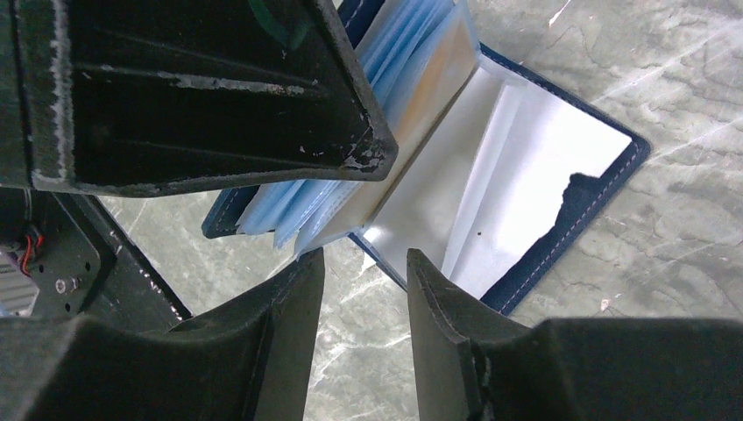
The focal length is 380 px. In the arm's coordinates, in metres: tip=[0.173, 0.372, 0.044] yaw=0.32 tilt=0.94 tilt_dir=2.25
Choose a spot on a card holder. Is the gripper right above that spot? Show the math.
Card holder: at (586, 192)
Spot straight below the gripper: (395, 248)
Gap right in the image ~ 0.079 m
Gap up in the image ~ 0.025 m
Image right, in the arm's axes = (cos(yaw), sin(yaw)) = (cos(0.32), sin(0.32)) = (0.949, 0.315)
Image up, in the arm's axes = (-sin(yaw), cos(yaw)) = (-0.315, 0.949)
Move = gap right * image right + gap up * image up = 0.079 * (0.949, 0.315) + 0.025 * (-0.315, 0.949) = (0.067, 0.049) m
Target = tip + move = (0.173, 0.372) + (0.067, 0.049) = (0.240, 0.421) m
Length of the move = sqrt(0.067**2 + 0.049**2) = 0.083 m
Lined up (within 0.02 m)? 0.083 >= 0.02, so no
